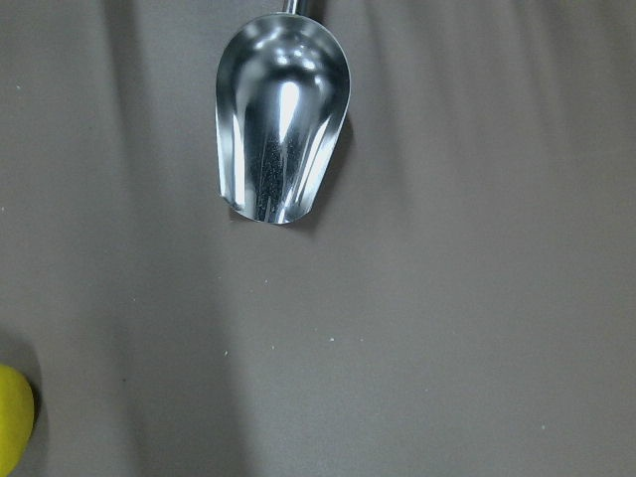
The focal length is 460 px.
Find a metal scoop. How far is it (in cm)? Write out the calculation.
Location: (283, 88)
Endpoints: (216, 109), (345, 113)
Size in the image = √((345 - 216)² + (113 - 109)²) = 129 px
Real size ≈ 9.4 cm
Depth = focal length × real size / size in the image = 460 × 9.4 / 129 = 33.5 cm
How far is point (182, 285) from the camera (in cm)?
35.5
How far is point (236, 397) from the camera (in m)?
0.353
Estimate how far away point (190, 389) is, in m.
0.352
